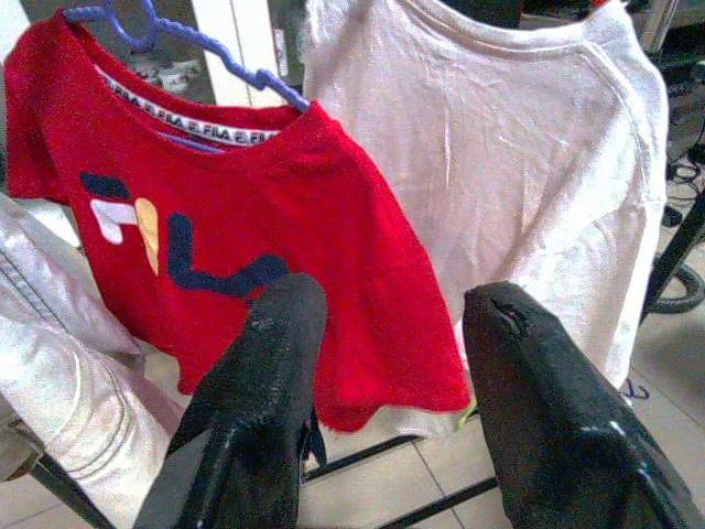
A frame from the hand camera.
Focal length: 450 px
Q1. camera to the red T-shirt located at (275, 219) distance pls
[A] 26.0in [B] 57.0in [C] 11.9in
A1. C

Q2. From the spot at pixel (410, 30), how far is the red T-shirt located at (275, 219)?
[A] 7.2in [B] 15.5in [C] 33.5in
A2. A

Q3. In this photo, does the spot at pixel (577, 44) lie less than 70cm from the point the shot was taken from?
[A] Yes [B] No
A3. A

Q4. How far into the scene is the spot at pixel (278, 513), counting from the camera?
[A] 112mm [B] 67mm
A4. B

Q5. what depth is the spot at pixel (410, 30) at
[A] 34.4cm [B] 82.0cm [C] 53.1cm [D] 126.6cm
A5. A

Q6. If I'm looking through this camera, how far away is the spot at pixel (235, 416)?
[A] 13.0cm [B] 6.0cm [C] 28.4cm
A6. B

